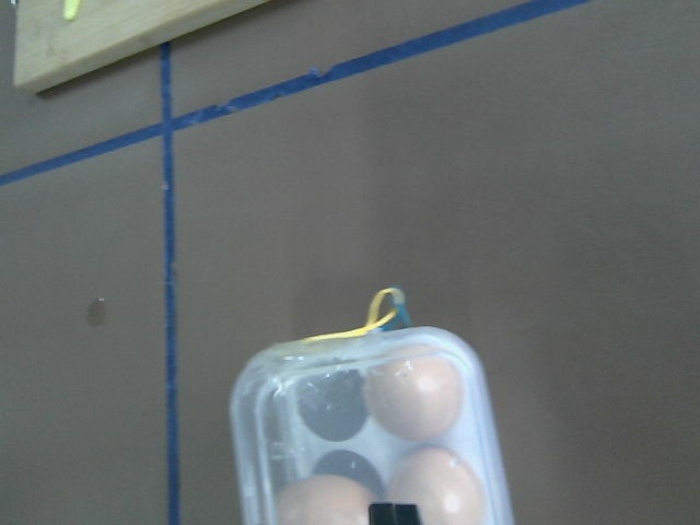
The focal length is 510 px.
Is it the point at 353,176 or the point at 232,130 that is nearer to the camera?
the point at 353,176

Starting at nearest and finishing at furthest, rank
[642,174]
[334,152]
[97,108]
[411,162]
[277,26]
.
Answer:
1. [642,174]
2. [411,162]
3. [334,152]
4. [277,26]
5. [97,108]

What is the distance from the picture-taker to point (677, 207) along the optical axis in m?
0.226

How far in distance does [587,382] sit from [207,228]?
248mm

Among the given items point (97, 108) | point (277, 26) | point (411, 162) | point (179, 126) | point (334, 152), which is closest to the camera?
point (411, 162)

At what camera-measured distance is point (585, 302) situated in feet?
0.783

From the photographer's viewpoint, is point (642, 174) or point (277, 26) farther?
point (277, 26)

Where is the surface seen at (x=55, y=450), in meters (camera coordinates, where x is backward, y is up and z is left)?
(-0.391, -0.147, 0.230)

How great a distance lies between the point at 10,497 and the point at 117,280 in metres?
0.209

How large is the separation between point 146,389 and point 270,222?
15.2 centimetres

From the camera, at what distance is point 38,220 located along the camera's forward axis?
0.427m

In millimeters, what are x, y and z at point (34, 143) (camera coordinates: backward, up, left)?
(-440, 102, 276)

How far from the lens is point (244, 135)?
1.108 ft

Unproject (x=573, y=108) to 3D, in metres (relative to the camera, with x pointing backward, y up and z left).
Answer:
(-0.249, 0.075, -0.110)

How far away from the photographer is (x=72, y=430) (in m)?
0.384

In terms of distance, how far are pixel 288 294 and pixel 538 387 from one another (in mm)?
151

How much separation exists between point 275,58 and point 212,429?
0.245m

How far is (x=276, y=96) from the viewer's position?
0.329 m

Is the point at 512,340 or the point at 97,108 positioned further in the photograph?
the point at 97,108

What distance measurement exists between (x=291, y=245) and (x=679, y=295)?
20.5cm

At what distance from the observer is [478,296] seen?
26.0 centimetres

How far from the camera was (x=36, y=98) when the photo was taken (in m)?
0.446

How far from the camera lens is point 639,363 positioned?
0.744 feet
